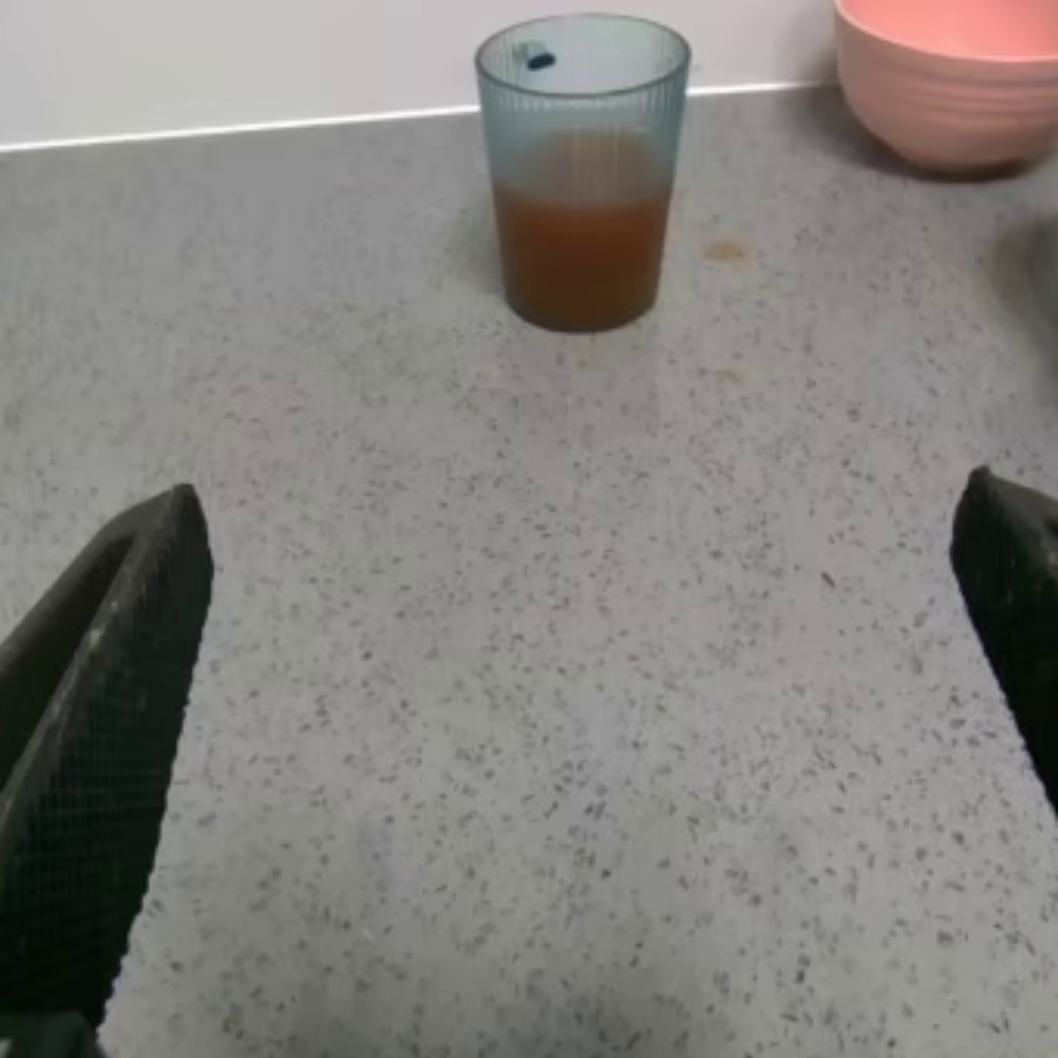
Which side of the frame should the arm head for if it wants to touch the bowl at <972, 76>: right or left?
right
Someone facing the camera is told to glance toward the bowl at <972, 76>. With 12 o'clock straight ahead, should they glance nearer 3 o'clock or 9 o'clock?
9 o'clock
